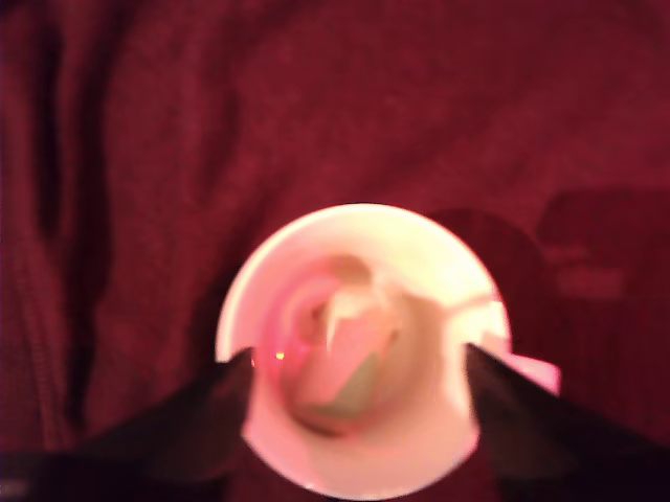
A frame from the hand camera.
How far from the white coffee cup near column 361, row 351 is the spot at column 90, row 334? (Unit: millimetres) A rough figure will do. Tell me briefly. Close to 112 mm.
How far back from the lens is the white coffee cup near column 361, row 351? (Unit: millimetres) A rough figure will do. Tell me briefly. About 188 mm from the camera.
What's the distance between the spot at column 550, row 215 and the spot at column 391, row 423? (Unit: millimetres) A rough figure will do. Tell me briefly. About 129 mm.
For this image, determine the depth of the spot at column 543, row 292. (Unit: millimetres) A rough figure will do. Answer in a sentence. It's roughly 220 mm from the lens.
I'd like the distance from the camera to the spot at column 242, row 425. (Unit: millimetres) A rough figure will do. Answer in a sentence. The depth is 116 mm.
